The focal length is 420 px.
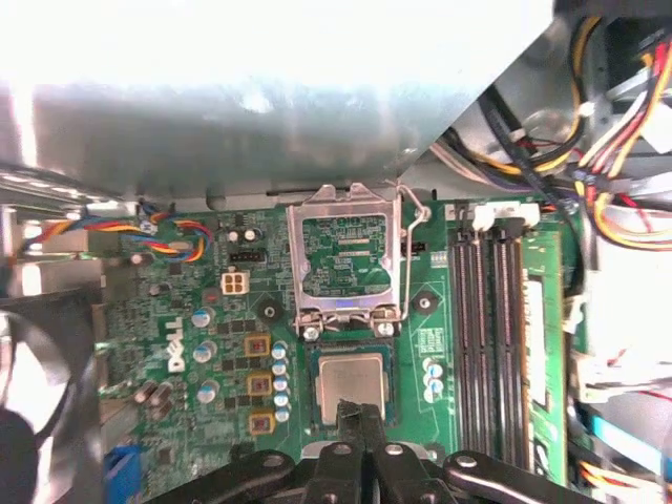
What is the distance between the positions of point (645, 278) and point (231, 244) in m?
0.212

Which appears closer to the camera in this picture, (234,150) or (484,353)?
(234,150)

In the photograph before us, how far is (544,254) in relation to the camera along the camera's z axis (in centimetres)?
17.6

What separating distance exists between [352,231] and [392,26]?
0.476ft

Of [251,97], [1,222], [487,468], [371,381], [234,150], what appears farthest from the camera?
[371,381]

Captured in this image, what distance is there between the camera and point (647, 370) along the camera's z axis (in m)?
0.163

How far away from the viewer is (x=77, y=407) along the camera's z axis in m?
0.148

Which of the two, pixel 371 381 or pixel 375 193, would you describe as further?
pixel 371 381

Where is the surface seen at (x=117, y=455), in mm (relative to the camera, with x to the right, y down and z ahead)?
(-103, 93, 193)

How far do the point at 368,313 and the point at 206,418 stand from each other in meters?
0.094

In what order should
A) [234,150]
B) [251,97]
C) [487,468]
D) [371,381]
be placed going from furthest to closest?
1. [371,381]
2. [234,150]
3. [487,468]
4. [251,97]

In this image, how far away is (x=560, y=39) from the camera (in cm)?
21.5

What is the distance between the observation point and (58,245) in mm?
171

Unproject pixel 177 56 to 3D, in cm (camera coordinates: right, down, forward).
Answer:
(-2.5, -3.1, 6.4)

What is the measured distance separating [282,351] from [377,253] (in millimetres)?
65

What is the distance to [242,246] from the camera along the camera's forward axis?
20.1 centimetres

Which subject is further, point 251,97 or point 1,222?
point 1,222

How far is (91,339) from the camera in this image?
147 mm

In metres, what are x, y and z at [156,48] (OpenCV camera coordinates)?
(-0.027, -0.031, 0.062)

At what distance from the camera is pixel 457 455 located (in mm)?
108

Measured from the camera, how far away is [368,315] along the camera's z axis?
196 mm
